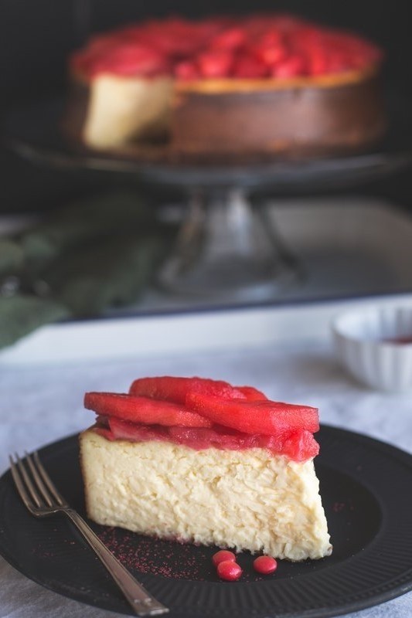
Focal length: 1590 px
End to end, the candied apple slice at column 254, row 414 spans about 2.4 inches.
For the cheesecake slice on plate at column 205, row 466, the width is 2.9 inches.
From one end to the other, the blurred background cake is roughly 7.7 inches.
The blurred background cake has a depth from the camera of 38.5 inches.
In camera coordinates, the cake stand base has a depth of 42.9 inches.
